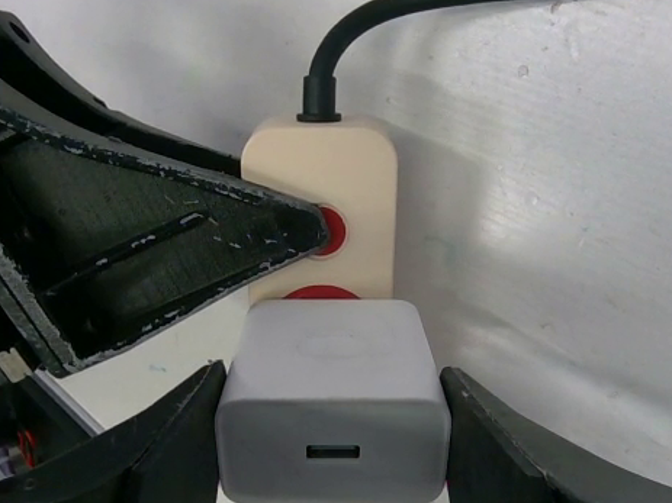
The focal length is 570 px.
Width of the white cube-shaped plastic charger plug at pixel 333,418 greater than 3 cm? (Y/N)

Y.

